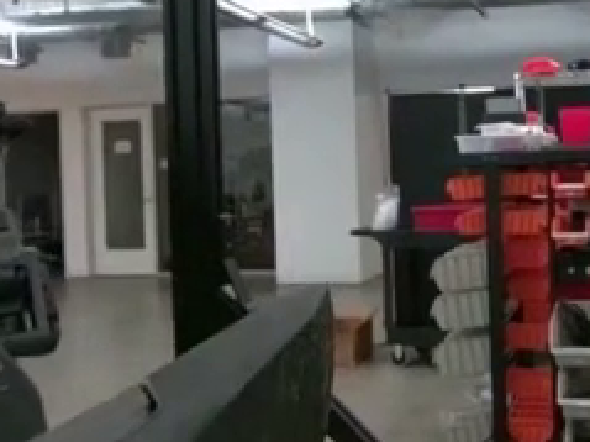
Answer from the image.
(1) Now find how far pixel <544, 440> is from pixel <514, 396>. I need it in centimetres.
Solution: Approximately 15 cm.
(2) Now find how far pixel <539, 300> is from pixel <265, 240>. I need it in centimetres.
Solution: Approximately 327 cm.
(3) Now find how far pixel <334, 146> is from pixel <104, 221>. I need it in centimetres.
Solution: Approximately 155 cm.
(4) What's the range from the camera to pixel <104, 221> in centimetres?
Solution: Approximately 549 cm.
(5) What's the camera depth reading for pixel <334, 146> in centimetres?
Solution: Approximately 516 cm.
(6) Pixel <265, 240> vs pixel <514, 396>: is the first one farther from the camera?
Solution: Yes.
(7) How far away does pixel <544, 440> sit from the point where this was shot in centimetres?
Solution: Approximately 220 cm.
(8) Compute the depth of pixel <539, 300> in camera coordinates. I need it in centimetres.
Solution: Approximately 221 cm.
